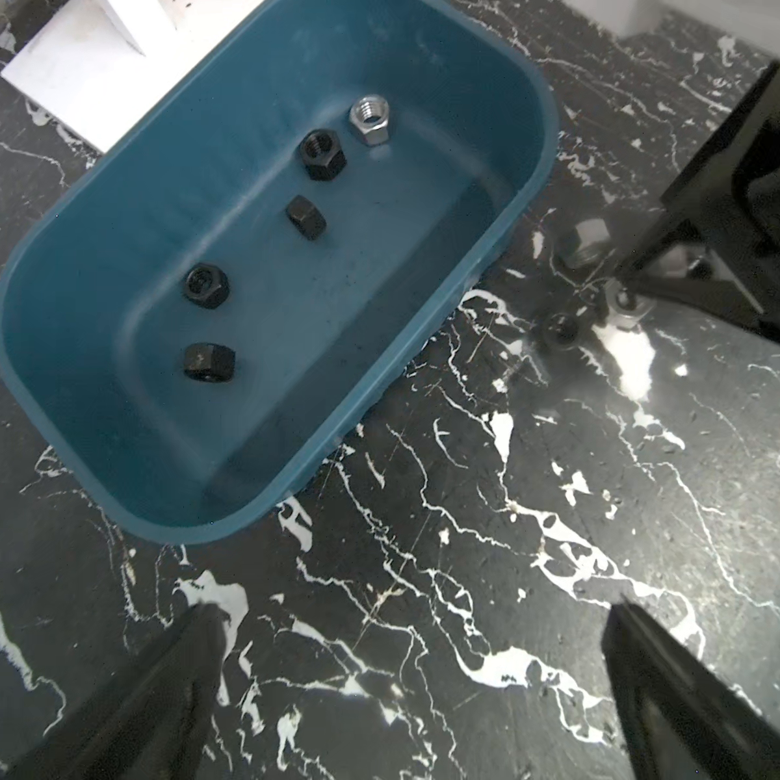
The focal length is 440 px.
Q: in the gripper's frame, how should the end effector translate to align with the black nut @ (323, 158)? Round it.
left by 2 inches and up by 3 inches
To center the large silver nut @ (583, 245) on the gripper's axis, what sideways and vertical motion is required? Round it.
right by 3 inches and up by 2 inches
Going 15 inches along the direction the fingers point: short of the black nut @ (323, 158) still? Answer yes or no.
no
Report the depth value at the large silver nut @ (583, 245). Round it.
about 8 inches
